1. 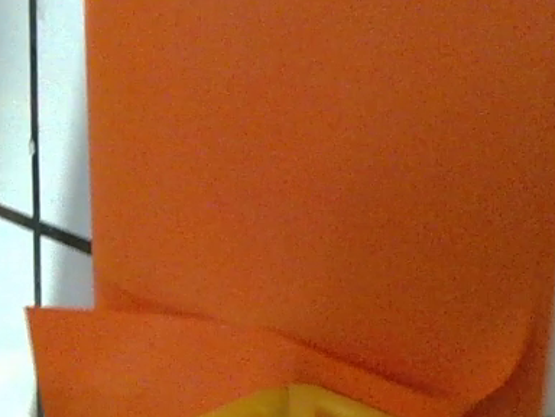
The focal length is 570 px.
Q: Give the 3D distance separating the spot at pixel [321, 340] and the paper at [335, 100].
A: Approx. 0.037 metres.
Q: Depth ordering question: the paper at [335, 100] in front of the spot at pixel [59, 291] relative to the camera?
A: Yes.
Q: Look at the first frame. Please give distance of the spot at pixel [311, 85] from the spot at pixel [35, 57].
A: Approx. 0.088 metres.
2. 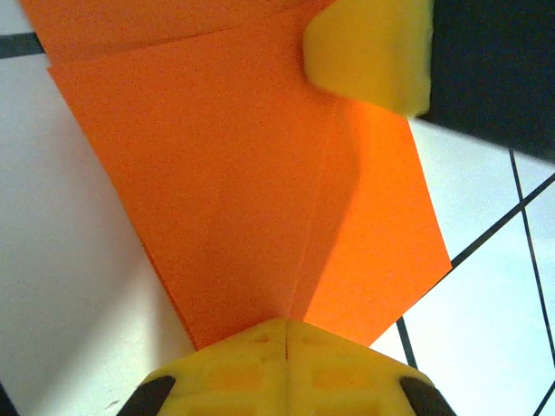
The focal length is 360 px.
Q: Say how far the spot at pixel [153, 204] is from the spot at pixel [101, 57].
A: Approx. 0.032 metres.
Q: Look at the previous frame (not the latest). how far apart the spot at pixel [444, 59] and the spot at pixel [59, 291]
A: Approx. 0.114 metres.
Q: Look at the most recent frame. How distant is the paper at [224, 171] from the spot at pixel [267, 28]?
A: Approx. 0.041 metres.
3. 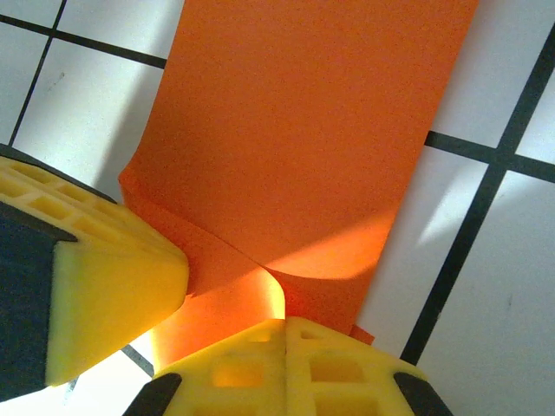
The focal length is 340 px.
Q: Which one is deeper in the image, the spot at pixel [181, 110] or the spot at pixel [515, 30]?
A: The spot at pixel [181, 110].
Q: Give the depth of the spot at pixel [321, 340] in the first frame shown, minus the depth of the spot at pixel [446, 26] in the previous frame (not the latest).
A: 0.022 metres.
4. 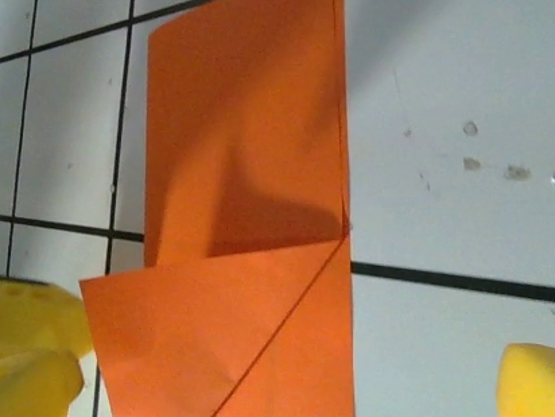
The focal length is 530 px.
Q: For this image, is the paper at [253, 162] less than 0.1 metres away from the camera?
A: No.
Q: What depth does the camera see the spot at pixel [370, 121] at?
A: Approx. 0.163 metres.
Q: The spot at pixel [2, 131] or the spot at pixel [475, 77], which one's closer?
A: The spot at pixel [475, 77].
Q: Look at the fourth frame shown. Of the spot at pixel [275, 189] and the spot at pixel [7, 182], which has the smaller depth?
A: The spot at pixel [275, 189].
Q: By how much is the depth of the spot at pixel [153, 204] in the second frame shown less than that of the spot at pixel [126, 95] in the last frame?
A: 0.166 metres.
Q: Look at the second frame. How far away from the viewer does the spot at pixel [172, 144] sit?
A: Approx. 0.081 metres.
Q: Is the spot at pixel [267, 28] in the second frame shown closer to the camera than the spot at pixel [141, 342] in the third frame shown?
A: Yes.
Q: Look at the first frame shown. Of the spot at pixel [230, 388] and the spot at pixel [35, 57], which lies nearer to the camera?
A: The spot at pixel [230, 388].
